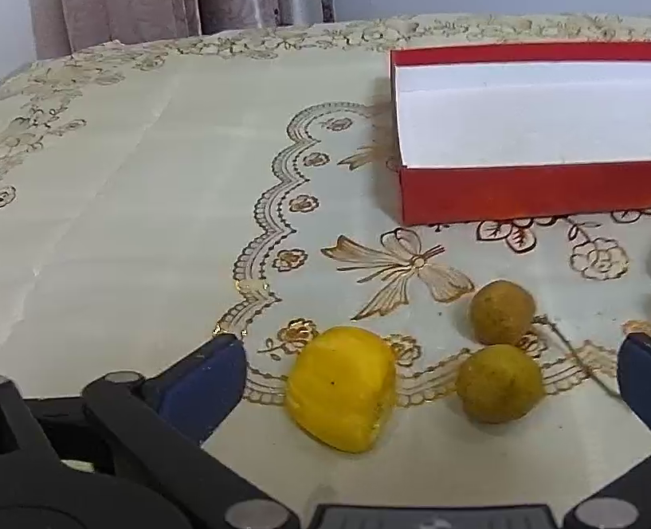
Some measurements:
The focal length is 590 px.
Input: For point column 409, row 221 and point column 514, row 380, which is farther from the camera? Tell me briefly.
Output: Farther: point column 409, row 221
Input: What's the distance from my viewpoint to point column 640, row 59? Tell me briefly.
Output: Estimated at 41.4 cm.
Input: Say the depth of point column 607, row 205. Tell me briefly.
Output: About 29.2 cm from the camera.
Input: does point column 388, row 472 sit further than 9 cm away from the lens
Write 1 for yes and 0 for no.
Output: 1
Input: Which is closer to where the photo was taken from, point column 585, row 418 or point column 449, row 114? Tell me briefly.
Output: Point column 585, row 418.
